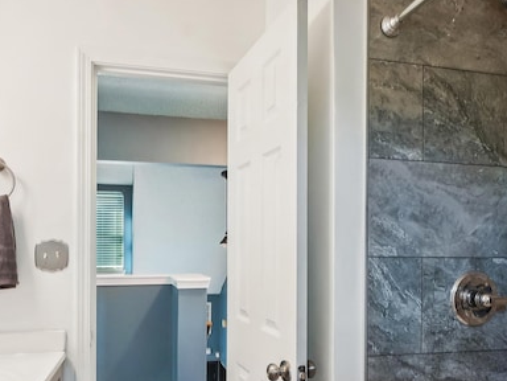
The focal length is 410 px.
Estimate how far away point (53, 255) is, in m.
1.680
